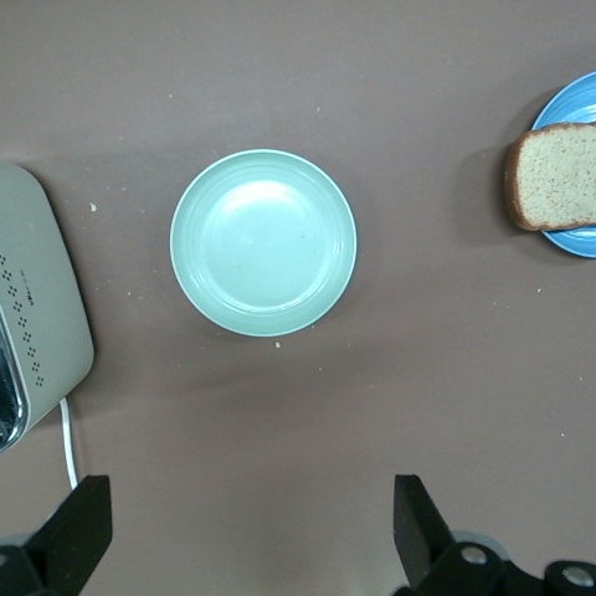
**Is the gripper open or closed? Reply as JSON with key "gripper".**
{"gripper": "open"}

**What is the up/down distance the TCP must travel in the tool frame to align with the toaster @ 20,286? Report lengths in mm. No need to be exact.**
In the wrist camera image, the vertical offset of the toaster @ 20,286 from the gripper's pointing line is 56 millimeters up.

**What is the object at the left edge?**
It is a pale toaster with a white cord.

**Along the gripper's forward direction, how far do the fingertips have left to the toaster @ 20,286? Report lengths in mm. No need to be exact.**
Ignoring sideways offset, the toaster @ 20,286 is ahead of the fingertips along the gripper's axis by 242 millimeters.

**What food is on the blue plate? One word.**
Bread

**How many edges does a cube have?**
A cube has 12 edges.

